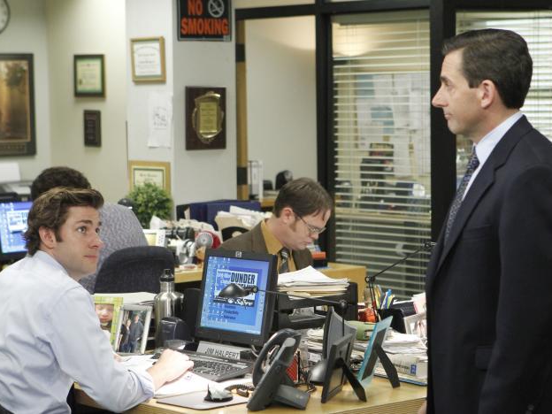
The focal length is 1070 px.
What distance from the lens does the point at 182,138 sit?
7.44m

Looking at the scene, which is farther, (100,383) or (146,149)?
(146,149)

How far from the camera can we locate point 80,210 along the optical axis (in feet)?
10.8

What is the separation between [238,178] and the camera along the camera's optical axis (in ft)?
26.2

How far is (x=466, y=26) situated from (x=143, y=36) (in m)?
2.35

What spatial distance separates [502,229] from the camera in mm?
2368

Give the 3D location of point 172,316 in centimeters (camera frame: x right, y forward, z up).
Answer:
(-38, 398, -40)

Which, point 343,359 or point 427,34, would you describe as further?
point 427,34

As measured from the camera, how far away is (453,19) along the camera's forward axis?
610 centimetres

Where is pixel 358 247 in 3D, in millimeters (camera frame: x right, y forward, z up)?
(560, 7272, -273)

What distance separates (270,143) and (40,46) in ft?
7.88

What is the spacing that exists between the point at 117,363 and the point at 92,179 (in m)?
6.48

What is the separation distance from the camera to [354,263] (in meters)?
7.32

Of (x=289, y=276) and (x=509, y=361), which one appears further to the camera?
(x=289, y=276)

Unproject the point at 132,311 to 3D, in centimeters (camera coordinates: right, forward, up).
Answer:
(-52, 388, -38)

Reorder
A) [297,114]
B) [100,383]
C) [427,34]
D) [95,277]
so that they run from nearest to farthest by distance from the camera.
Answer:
[100,383], [95,277], [427,34], [297,114]

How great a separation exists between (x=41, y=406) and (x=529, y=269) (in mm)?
1548

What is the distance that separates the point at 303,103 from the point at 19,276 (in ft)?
21.7

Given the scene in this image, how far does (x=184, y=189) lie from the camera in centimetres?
747

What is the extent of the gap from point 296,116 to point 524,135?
23.6 ft

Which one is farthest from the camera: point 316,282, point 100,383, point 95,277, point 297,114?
point 297,114

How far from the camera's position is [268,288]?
362 cm

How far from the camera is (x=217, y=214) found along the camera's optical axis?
6.85 meters
